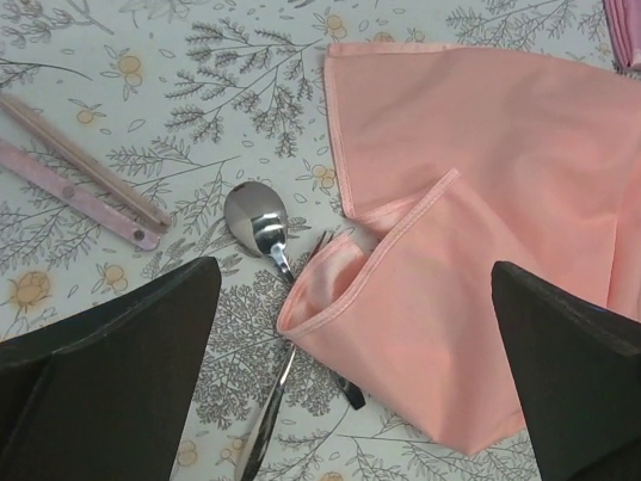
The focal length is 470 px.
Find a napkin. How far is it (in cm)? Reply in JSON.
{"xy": [480, 156], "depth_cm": 34.9}
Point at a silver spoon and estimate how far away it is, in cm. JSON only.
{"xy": [254, 209], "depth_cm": 30.0}
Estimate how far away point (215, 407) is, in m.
0.290
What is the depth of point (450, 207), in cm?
30.8
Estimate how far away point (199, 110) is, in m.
0.302
